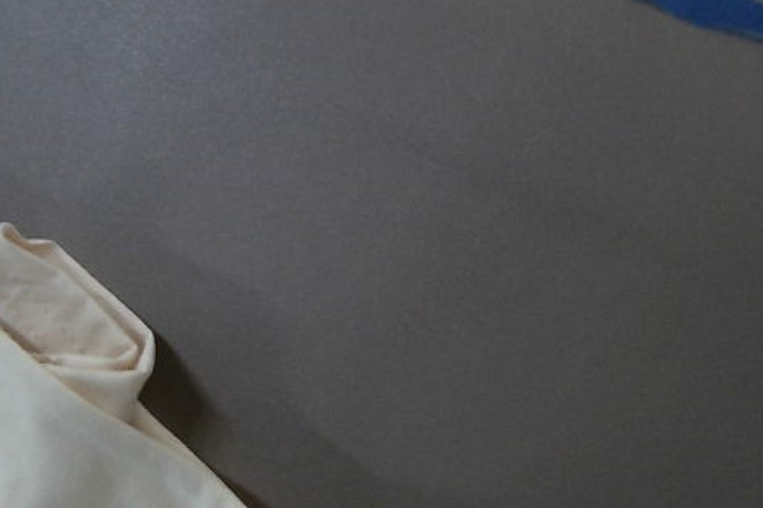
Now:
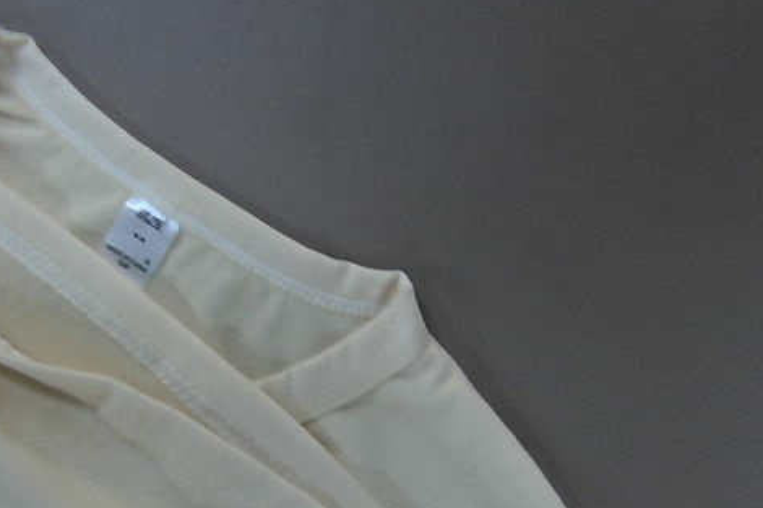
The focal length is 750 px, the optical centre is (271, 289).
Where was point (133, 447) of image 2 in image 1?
out of view
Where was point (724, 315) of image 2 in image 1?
out of view
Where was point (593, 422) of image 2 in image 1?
out of view
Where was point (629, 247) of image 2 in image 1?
out of view
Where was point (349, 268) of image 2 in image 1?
out of view
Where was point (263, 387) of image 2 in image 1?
out of view
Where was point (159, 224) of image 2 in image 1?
out of view
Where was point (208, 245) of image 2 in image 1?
out of view
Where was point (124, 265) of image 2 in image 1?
out of view
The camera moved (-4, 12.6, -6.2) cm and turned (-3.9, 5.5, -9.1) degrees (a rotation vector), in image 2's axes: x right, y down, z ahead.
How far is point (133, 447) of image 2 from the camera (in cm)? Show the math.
Match in image 1: out of view, so can't triangulate
Depth by eye ≈ 25.0 cm
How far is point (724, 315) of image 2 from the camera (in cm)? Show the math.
Match in image 1: out of view, so can't triangulate
Depth by eye ≈ 22.8 cm
